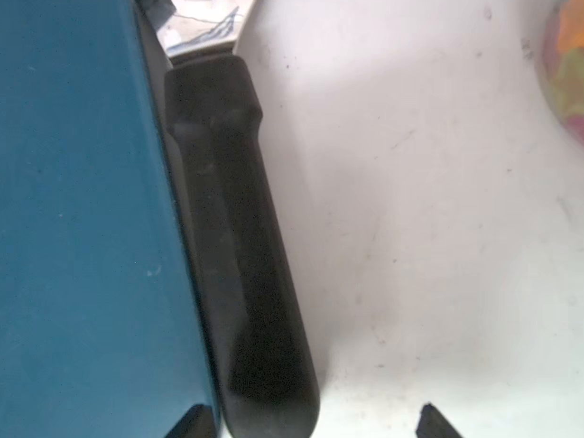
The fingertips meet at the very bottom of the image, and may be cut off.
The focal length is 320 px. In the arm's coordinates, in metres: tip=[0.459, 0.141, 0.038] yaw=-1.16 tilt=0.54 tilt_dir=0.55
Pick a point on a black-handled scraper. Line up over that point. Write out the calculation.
Black-handled scraper: at (244, 263)
Going straight down, the gripper lands at: (315, 407)
Offset right in the picture ~ -0.023 m
Offset up in the picture ~ 0.044 m
Picture right, in the arm's axes = (cos(yaw), sin(yaw)) = (cos(-1.16), sin(-1.16)) = (0.399, -0.917)
Picture up, in the arm's axes = (-sin(yaw), cos(yaw)) = (0.917, 0.399)
Move = offset right * picture right + offset up * picture up = -0.023 * (0.399, -0.917) + 0.044 * (0.917, 0.399) = (0.031, 0.039) m
New position = tip + move = (0.459, 0.141) + (0.031, 0.039) = (0.490, 0.180) m
Distance to move = sqrt(0.031**2 + 0.039**2) = 0.050 m
Lined up before moving (within 0.02 m)? 0.050 >= 0.02, so no
